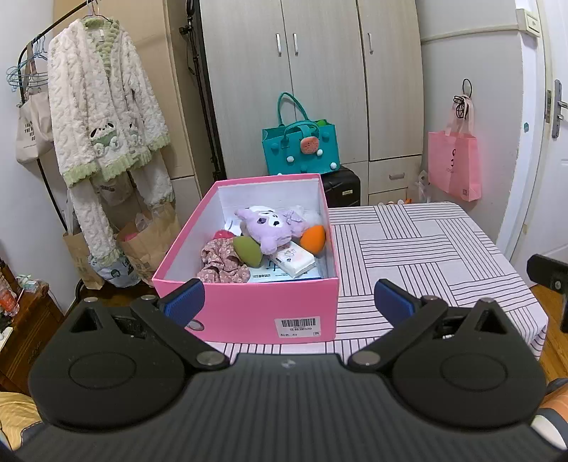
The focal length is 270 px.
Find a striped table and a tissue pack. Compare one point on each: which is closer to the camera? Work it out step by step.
Striped table: at (426, 248), depth ≈ 43.1 cm
Tissue pack: at (294, 261), depth ≈ 38.8 cm
Depths: 38.8 < 43.1
Answer: tissue pack
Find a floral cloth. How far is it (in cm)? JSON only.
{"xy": [222, 265], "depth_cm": 39.2}
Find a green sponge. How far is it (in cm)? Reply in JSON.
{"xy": [246, 250], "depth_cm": 39.3}
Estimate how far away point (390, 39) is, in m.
0.98
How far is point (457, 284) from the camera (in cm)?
34.3
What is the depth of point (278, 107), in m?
1.07
